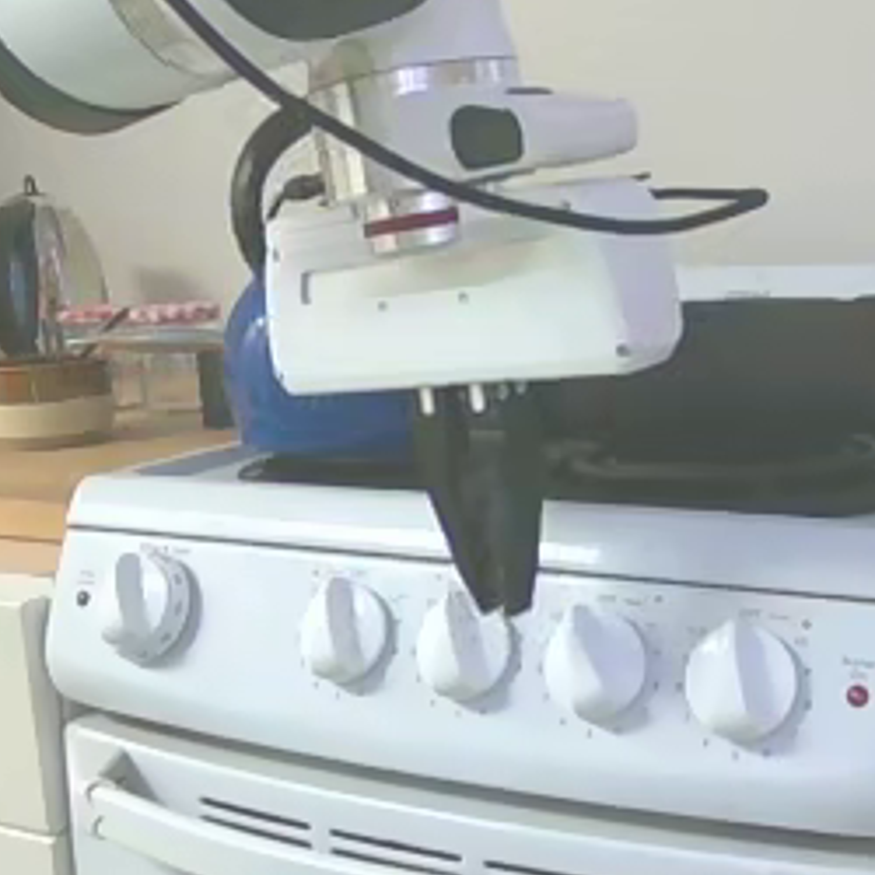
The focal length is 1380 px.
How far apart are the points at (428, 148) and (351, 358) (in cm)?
11.3
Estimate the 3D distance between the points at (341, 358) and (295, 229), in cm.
6.0
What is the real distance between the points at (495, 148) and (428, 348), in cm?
9.6
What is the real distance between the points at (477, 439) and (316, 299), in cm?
9.9
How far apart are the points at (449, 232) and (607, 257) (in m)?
0.075
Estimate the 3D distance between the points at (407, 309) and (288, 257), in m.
0.071
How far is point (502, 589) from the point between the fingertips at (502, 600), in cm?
1.7
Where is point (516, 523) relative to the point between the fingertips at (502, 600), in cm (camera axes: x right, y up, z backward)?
0.6, 3.4, 1.3
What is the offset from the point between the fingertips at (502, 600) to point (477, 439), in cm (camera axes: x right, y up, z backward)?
-1.0, 6.9, 2.3
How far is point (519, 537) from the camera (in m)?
0.577
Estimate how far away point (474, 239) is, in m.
0.540
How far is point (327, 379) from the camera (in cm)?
60.4
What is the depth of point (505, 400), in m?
0.554
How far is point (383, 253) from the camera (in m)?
0.572
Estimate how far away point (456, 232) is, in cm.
54.2
